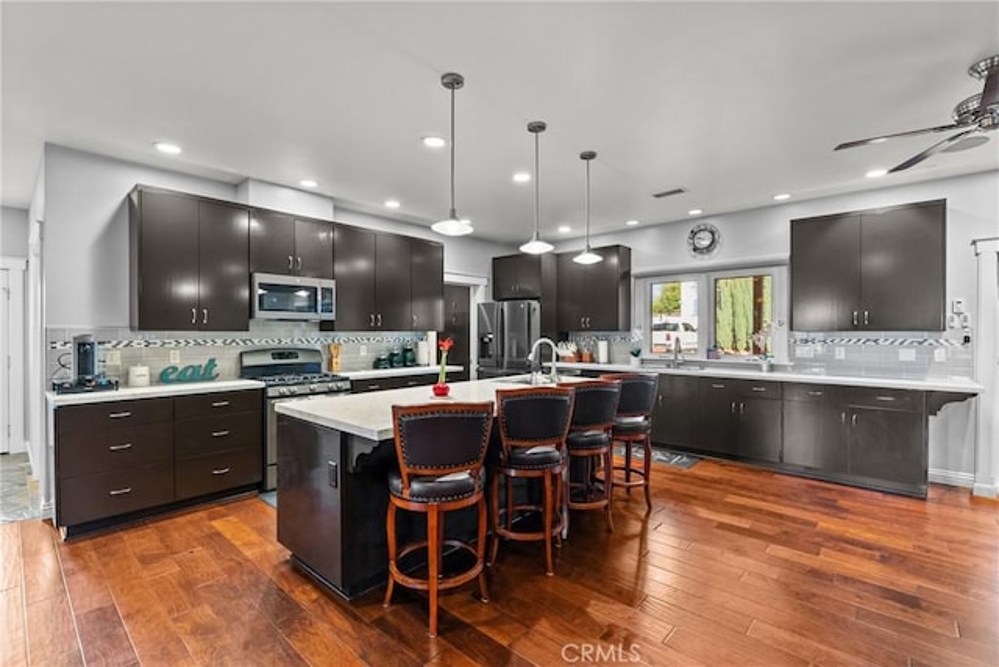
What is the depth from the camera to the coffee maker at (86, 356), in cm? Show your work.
Edge pixels: (84, 334), (86, 383)
Physical span parallel to the image plane ≈ 34.6 cm
Span in pixels = √((86 - 84)² + (383 - 334)²) = 49 px
Focal length ≈ 480 px
Distance = focal length · physical span / span in pixels = 480 · 34.6 / 49 = 338.9 cm
